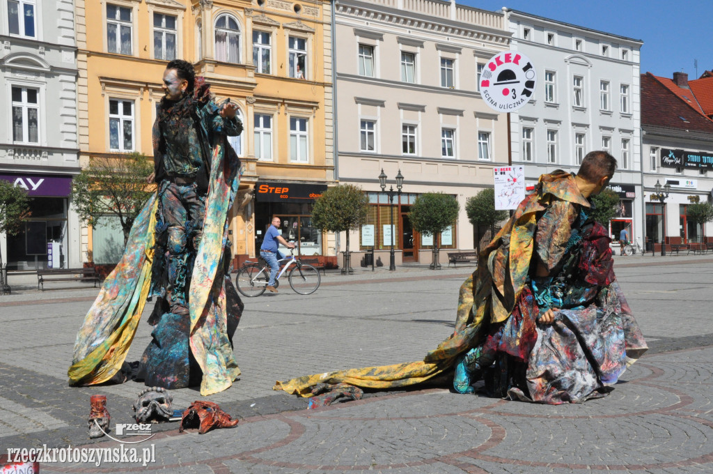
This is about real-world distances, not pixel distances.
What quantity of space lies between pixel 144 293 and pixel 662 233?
152ft

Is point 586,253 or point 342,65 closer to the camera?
point 586,253

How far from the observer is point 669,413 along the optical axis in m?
5.00

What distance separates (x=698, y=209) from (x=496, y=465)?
152 ft

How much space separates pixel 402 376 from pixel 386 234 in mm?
28680

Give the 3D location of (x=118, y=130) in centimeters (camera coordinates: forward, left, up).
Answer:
(2777, 845, 377)

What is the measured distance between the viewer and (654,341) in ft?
27.5

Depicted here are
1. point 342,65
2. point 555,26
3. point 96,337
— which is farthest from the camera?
point 555,26

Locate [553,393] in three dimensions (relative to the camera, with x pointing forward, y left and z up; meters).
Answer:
(5.29, -1.34, -1.06)

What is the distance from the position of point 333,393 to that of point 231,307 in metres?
1.47

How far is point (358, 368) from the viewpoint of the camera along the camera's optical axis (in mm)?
6742

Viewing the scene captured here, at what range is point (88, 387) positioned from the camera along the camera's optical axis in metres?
6.25

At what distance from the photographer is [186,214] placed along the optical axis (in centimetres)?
659

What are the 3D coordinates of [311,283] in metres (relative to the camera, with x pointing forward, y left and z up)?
(18.03, 1.04, -1.07)

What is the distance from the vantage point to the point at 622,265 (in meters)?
29.5

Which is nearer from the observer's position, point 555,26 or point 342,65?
point 342,65

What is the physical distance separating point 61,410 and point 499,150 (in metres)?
35.7

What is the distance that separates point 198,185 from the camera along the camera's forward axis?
661cm

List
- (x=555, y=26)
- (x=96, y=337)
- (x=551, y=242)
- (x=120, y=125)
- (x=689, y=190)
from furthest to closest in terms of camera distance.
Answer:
(x=689, y=190) → (x=555, y=26) → (x=120, y=125) → (x=96, y=337) → (x=551, y=242)

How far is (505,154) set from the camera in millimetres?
39438

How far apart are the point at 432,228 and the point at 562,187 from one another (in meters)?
25.9

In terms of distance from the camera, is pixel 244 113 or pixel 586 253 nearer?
pixel 586 253

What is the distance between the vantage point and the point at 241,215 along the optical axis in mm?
30250
